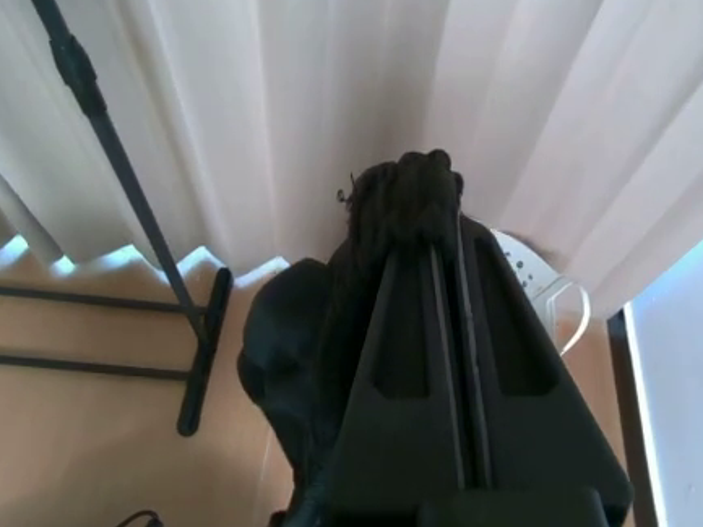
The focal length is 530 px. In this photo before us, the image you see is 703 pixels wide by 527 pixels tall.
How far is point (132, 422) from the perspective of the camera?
3.946 ft

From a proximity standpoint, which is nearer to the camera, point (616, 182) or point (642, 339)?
point (616, 182)

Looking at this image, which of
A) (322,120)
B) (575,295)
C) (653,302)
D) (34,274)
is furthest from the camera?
(34,274)

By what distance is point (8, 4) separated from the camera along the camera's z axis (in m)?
0.774

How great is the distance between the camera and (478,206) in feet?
3.467

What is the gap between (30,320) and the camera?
1311 millimetres

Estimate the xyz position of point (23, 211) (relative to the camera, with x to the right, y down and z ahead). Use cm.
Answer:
(-69.9, -11.2, 118.9)

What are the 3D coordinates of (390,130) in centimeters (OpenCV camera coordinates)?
(7.0, -23.2, 91.0)

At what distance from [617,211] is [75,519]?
4.061 feet

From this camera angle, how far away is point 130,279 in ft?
4.537

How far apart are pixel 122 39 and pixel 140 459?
32.89 inches

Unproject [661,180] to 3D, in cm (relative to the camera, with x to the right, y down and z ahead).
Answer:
(56.2, -15.0, 89.7)

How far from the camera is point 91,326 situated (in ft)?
4.295

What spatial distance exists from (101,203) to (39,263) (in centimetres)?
30.8

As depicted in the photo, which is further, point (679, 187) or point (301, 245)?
point (301, 245)

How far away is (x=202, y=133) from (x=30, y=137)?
0.341 metres

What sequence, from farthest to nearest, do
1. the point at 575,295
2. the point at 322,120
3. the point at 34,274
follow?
the point at 34,274 > the point at 575,295 > the point at 322,120

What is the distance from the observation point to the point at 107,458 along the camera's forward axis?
3.819ft

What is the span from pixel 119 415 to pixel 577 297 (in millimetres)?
1020

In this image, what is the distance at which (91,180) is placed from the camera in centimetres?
116.3

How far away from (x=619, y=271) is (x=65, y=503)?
1290mm

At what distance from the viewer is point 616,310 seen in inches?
51.39

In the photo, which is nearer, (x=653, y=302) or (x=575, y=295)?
(x=575, y=295)
